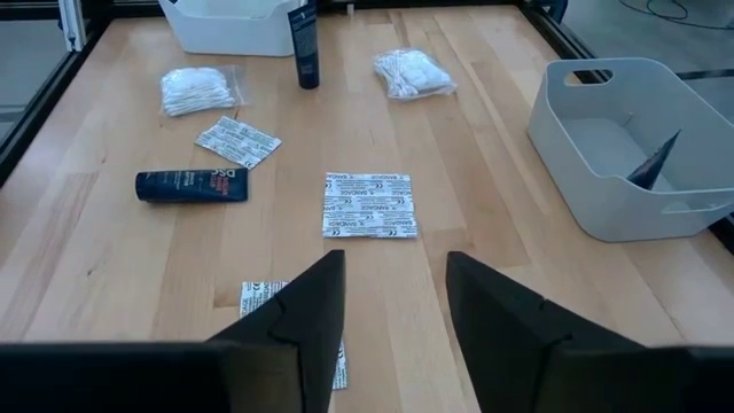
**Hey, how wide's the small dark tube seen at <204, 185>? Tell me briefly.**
The small dark tube seen at <204, 185> is approximately 32 mm in width.

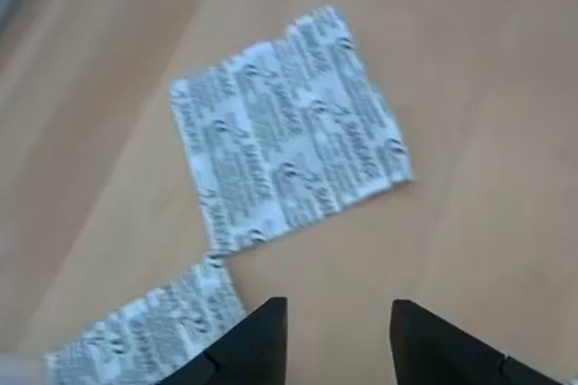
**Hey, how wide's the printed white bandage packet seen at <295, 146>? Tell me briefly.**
The printed white bandage packet seen at <295, 146> is approximately 84 mm in width.

